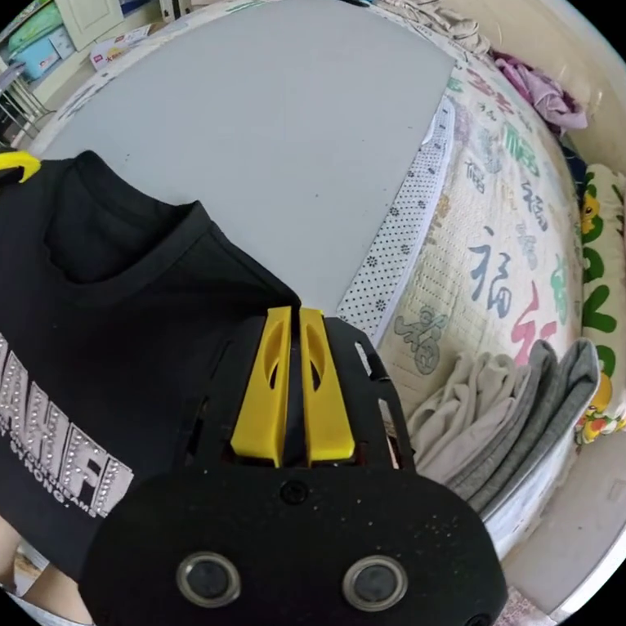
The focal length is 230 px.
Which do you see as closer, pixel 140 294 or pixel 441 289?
pixel 140 294

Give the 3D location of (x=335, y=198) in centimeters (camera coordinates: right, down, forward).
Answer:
(2.4, -11.9, 22.2)

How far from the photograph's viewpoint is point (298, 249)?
21.1cm

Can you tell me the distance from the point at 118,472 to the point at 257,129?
15.96 inches

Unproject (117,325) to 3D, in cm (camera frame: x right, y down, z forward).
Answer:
(-17.2, 1.1, 15.7)

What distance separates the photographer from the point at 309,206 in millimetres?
215

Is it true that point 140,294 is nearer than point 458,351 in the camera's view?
Yes

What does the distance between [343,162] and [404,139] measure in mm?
116

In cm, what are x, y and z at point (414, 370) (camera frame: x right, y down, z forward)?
(11.1, 6.2, 23.2)

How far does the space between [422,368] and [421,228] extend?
16.0 cm

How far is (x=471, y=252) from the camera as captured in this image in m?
0.265

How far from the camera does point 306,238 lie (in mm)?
213

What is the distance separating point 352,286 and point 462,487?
229 millimetres

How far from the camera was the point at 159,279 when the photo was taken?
16.8 cm

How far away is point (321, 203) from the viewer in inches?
8.59

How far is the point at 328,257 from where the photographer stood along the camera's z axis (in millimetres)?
217

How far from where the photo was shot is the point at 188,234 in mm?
169

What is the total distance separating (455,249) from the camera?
0.258 metres

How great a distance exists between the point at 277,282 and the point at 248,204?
85 mm

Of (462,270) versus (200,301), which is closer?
(200,301)

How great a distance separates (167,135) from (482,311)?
0.443 meters
